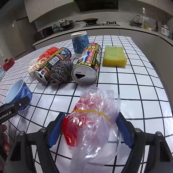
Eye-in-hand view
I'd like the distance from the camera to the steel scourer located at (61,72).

17.2 centimetres.

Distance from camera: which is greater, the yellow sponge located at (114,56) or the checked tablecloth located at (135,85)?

The yellow sponge.

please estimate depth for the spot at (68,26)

147.7 centimetres.

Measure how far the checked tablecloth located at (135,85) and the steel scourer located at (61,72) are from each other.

16.5 centimetres.

